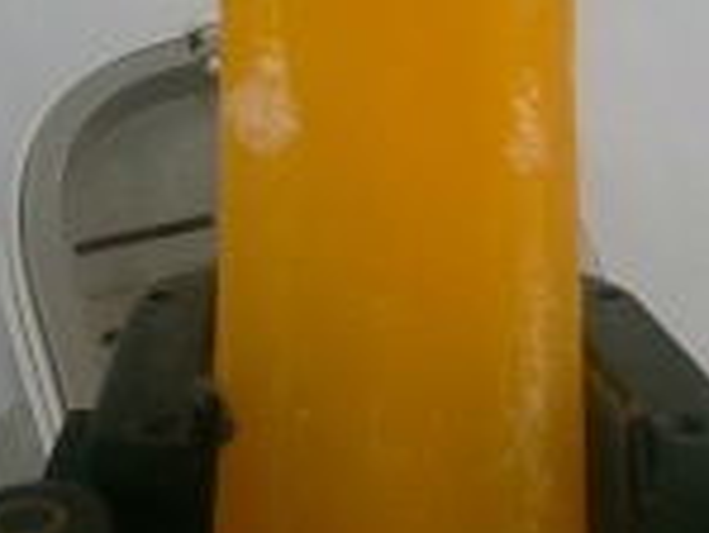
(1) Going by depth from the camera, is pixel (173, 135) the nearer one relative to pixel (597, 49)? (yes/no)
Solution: yes
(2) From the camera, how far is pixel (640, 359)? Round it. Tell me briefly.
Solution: Relative to the camera, pixel (640, 359) sits at a depth of 9cm.
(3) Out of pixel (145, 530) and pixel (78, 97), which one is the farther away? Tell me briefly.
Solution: When pixel (145, 530) and pixel (78, 97) are compared by camera distance, the farther is pixel (78, 97).
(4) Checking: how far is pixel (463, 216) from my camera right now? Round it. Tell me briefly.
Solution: In camera coordinates, pixel (463, 216) has a depth of 8cm.
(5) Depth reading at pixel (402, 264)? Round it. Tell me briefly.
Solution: The camera sees pixel (402, 264) at a depth of 8cm.
